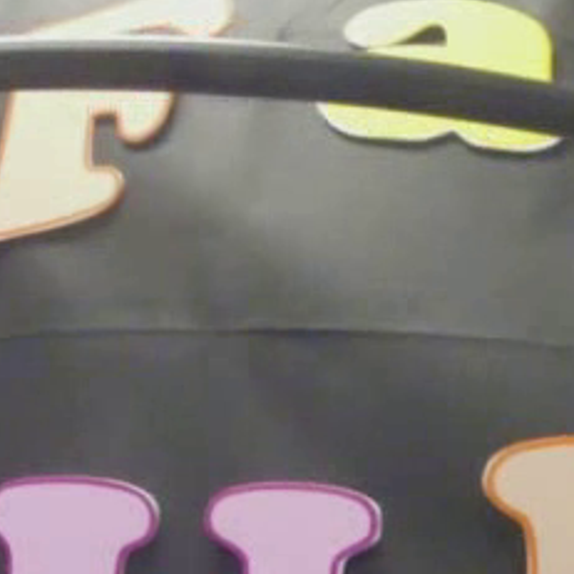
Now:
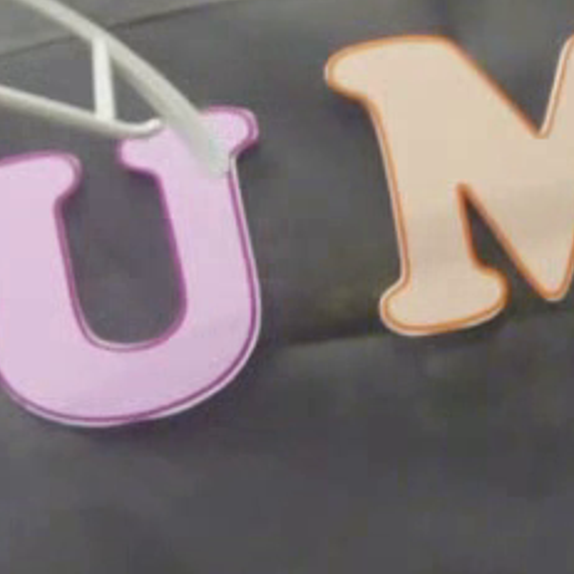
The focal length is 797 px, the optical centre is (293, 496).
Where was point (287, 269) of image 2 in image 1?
out of view
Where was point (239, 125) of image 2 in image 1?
[359, 518]
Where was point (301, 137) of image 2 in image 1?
[430, 549]
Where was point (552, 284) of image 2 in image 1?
out of view
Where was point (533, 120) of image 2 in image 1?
out of view
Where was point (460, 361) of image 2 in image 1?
out of view
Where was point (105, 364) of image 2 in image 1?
out of view
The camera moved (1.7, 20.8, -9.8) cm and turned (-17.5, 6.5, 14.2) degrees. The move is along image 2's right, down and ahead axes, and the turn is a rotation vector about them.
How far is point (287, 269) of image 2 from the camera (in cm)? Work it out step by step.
Match in image 1: out of view, so can't triangulate
Depth ~ 64.8 cm
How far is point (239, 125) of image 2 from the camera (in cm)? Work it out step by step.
Match in image 1: (359, 518)
Lens distortion: too large to triangulate
Depth ~ 61.5 cm
